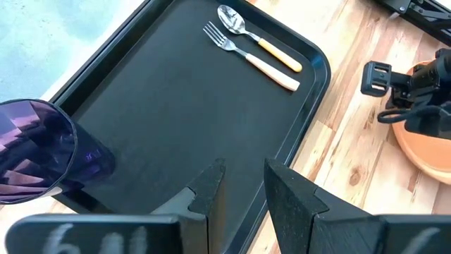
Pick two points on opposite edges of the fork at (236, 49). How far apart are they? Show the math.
Real size ≈ 21.2 cm
Opposite edges: (204, 27), (296, 90)
Size in the image = √((296 − 204)² + (90 − 27)²) = 112 px
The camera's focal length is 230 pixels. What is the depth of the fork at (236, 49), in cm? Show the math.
Distance from the camera = focal length × real size / size in the image = 230 × 21.2 / 112 = 43.5 cm
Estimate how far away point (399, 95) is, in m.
0.366
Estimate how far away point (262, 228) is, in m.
0.367
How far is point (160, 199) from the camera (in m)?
0.353
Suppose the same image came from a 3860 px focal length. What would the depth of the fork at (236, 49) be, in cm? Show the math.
Distance from the camera = focal length × real size / size in the image = 3860 × 21.2 / 112 = 730.6 cm
